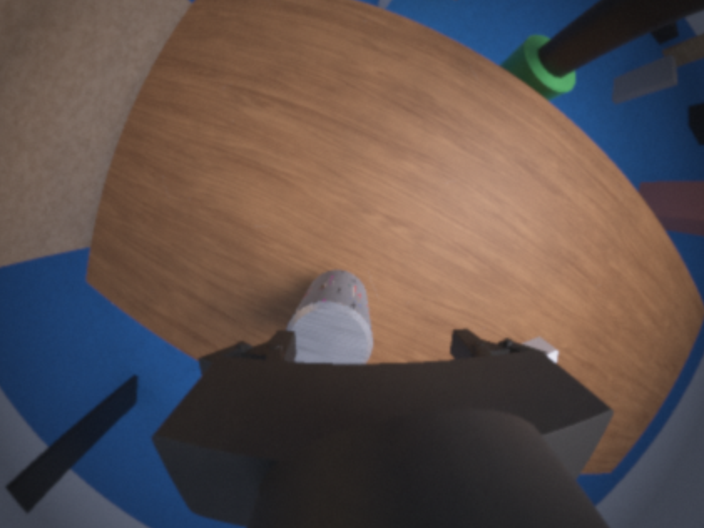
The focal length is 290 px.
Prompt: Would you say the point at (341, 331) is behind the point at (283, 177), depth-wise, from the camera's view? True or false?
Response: False.

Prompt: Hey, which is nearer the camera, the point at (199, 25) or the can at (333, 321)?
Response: can at (333, 321)

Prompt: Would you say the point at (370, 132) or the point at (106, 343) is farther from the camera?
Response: point at (106, 343)

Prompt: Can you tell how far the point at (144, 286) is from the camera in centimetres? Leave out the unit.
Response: 32.5

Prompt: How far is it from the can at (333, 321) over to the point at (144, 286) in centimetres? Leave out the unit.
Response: 30.2

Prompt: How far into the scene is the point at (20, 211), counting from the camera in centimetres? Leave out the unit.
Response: 22.2

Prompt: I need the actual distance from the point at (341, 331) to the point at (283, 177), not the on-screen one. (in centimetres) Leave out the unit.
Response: 18.7

